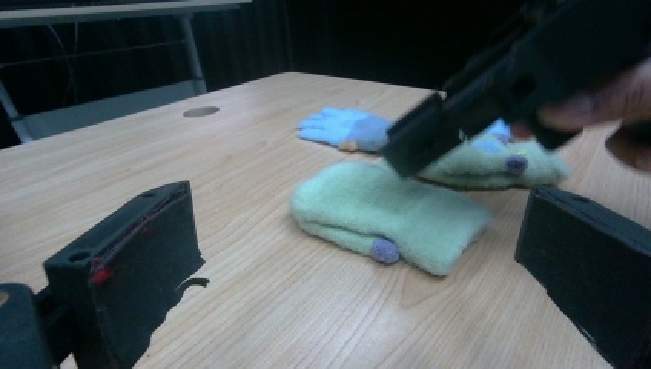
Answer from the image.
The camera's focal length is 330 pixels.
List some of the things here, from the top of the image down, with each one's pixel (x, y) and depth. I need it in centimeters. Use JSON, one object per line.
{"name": "blue glove", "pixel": [347, 129], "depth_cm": 34.2}
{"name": "green fuzzy sock", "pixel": [360, 208], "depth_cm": 20.1}

